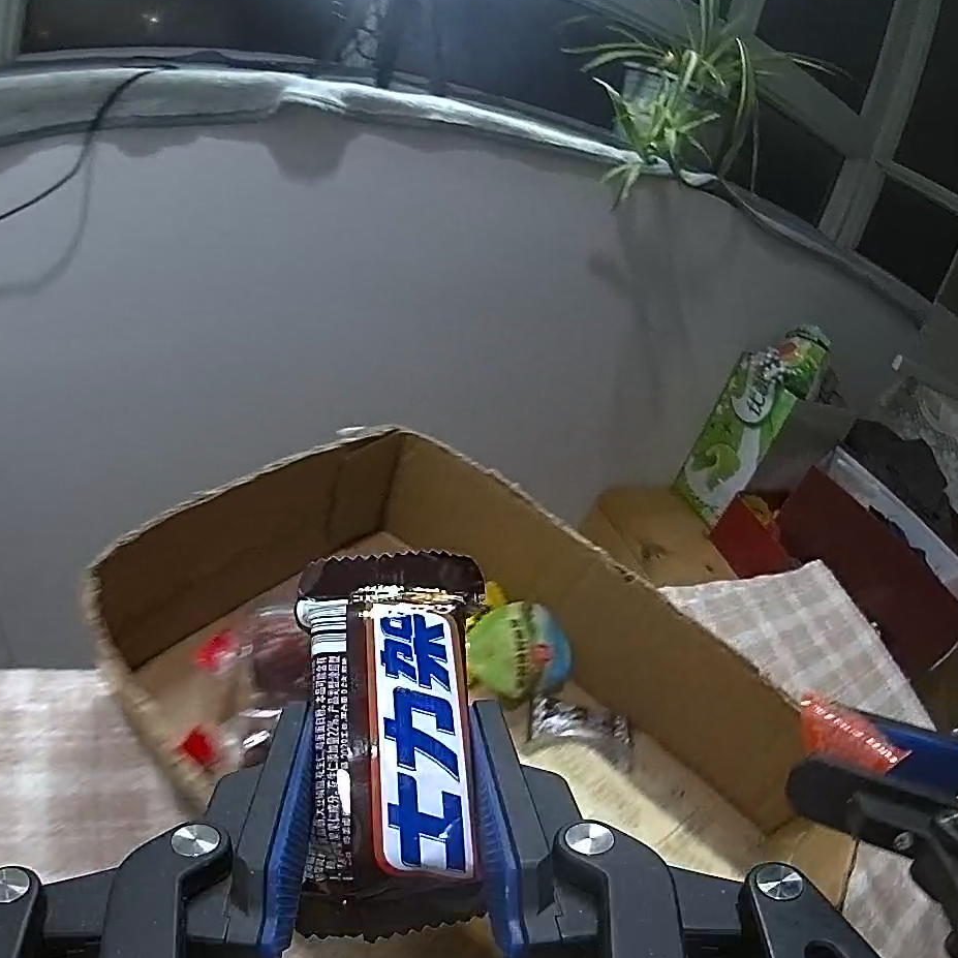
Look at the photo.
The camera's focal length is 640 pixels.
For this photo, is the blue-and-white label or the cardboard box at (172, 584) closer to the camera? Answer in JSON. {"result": "blue-and-white label"}
